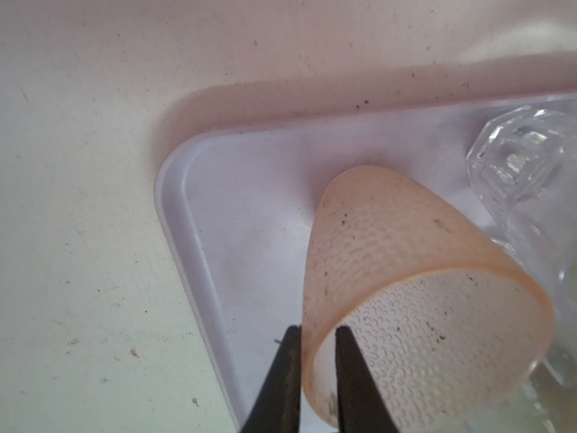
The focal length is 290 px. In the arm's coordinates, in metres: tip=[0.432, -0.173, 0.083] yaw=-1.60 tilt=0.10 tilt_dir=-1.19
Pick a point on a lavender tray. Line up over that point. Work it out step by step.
Lavender tray: at (242, 194)
Where the gripper would land: (315, 349)
Offset right in the image ≈ -0.030 m
Offset up in the image ≈ 0.020 m
Image right, in the arm's axes = (cos(yaw), sin(yaw)) = (cos(-1.60), sin(-1.60)) = (-0.029, -1.000)
Image up, in the arm's axes = (-sin(yaw), cos(yaw)) = (1.000, -0.029)
Move = offset right · image right + offset up · image up = -0.030 · (-0.029, -1.000) + 0.020 · (1.000, -0.029) = (0.021, 0.029) m
Target = tip + move = (0.432, -0.173) + (0.021, 0.029) = (0.453, -0.144) m
Length of the move = √(0.021² + 0.029²) = 0.036 m
Lined up to begin with (within 0.02 m)? 0.036 ≥ 0.02, so no
